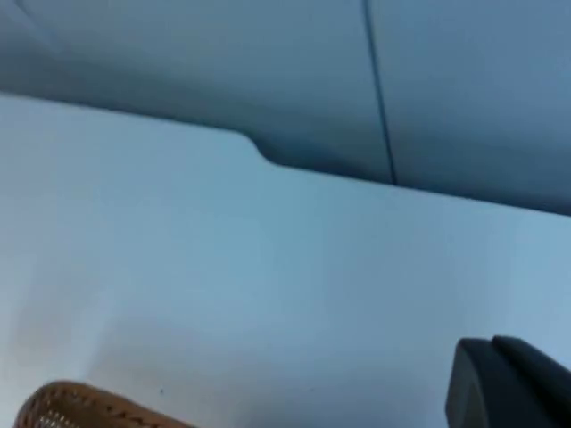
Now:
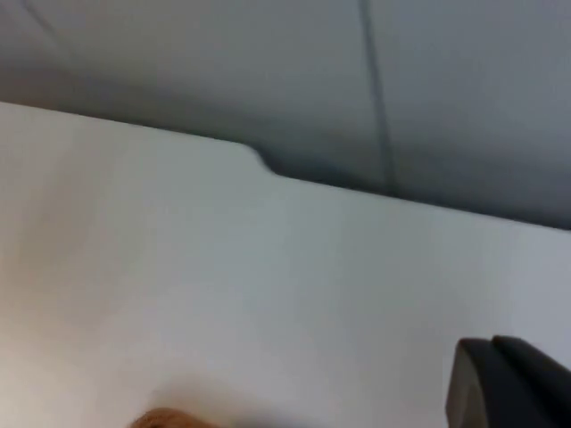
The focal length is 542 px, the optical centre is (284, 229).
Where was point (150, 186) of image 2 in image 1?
[143, 177]
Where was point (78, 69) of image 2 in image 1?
[66, 56]
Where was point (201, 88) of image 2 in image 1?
[194, 74]
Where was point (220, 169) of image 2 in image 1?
[216, 159]
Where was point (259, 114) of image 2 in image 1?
[255, 101]
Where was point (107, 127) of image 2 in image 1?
[97, 116]
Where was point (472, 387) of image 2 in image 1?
on the gripper
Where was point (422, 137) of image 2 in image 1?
[426, 124]
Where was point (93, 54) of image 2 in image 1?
[81, 40]
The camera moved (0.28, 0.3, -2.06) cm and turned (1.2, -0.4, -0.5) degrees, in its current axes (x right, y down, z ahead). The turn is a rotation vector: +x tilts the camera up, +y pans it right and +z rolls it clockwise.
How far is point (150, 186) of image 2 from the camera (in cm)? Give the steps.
In image 1: (143, 177)
Lens distortion: small
Corrected for the turn = (143, 177) rotated by (-1.2, 0.4, 0.5) degrees = (148, 187)
Disparity in x = 148 − 150 = -2 px, too small to triangulate
Estimated depth ≈ 62.6 cm
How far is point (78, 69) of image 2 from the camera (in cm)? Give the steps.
In image 1: (66, 56)
Lens distortion: small
Corrected for the turn = (66, 56) rotated by (-1.2, 0.4, 0.5) degrees = (73, 67)
Disparity in x = 73 − 78 = -5 px, too small to triangulate
Estimated depth ≈ 66.6 cm
